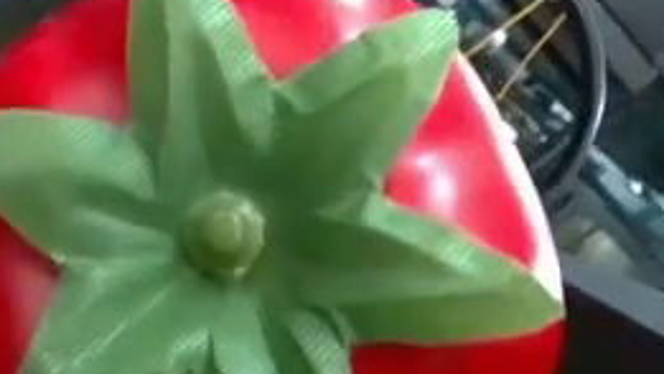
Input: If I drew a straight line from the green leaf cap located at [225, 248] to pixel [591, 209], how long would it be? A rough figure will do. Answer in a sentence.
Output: The 3D distance between the green leaf cap located at [225, 248] and pixel [591, 209] comes to 200 inches.
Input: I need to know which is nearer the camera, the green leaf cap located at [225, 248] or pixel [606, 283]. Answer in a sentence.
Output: For the green leaf cap located at [225, 248] versus pixel [606, 283], closer to the camera is the green leaf cap located at [225, 248].
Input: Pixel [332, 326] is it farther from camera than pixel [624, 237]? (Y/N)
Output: N
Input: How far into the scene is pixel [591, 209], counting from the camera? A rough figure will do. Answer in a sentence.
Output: The estimated depth of pixel [591, 209] from the camera is 195 inches.
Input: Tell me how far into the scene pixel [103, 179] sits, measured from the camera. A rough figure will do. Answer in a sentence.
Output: Relative to the camera, pixel [103, 179] sits at a depth of 3 inches.
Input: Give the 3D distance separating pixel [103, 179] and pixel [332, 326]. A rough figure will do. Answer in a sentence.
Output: The real-world distance between pixel [103, 179] and pixel [332, 326] is approximately 1 inch.
